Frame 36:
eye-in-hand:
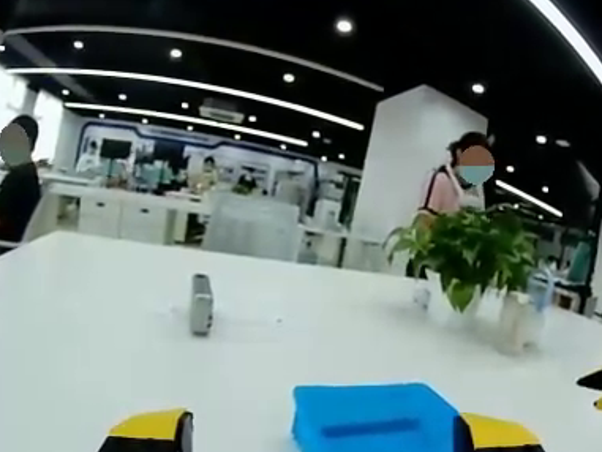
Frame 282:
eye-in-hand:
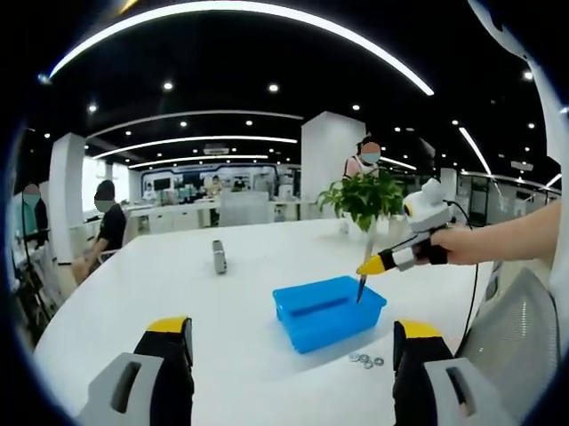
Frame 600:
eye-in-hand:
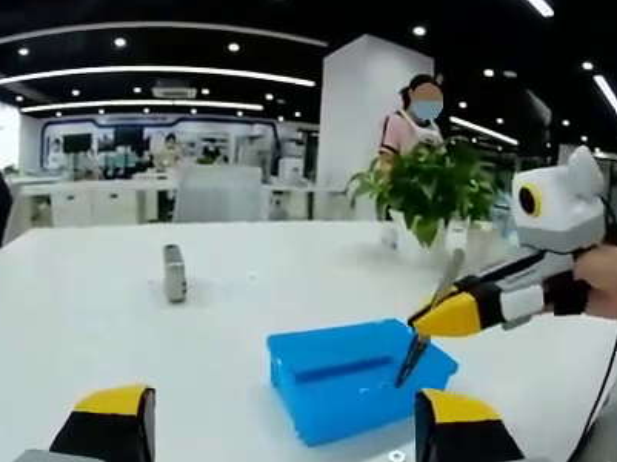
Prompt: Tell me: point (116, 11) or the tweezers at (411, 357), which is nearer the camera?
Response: the tweezers at (411, 357)

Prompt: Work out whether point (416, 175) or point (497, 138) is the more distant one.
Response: point (497, 138)

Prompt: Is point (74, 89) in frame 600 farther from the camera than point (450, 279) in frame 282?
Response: yes

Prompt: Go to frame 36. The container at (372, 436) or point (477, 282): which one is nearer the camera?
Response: the container at (372, 436)

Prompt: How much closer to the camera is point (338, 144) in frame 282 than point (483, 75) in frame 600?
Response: 18.4 inches

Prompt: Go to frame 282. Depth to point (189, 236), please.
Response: 34.2 inches

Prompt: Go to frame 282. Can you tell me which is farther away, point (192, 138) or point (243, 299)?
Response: point (192, 138)

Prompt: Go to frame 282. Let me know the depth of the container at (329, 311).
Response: 13.2 inches

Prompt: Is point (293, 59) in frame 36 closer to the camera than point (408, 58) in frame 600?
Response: no

